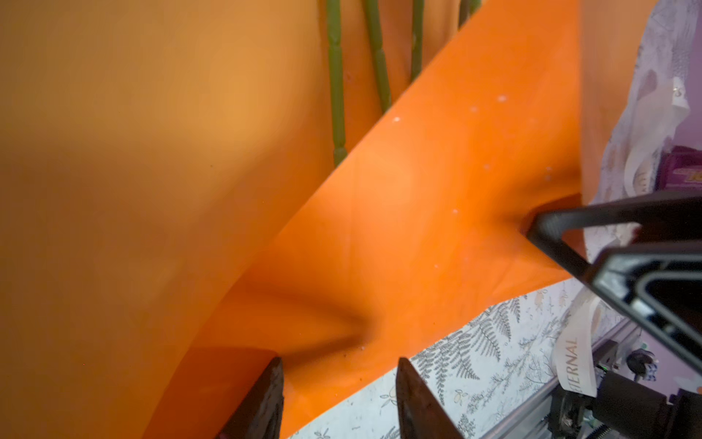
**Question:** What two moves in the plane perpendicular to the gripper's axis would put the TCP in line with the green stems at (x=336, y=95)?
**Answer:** Left 0.001 m, then up 0.088 m

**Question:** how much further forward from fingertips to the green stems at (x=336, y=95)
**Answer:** About 0.046 m

